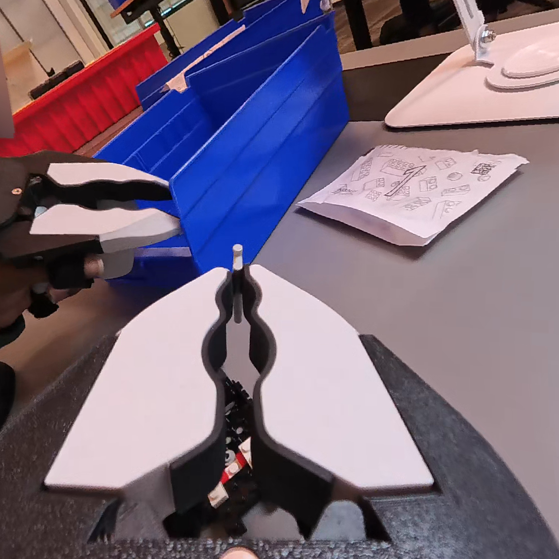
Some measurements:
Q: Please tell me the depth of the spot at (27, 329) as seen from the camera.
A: 16.6 inches.
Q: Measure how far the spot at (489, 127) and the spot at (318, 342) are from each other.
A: 12.3 inches.
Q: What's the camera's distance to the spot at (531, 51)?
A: 14.7 inches.
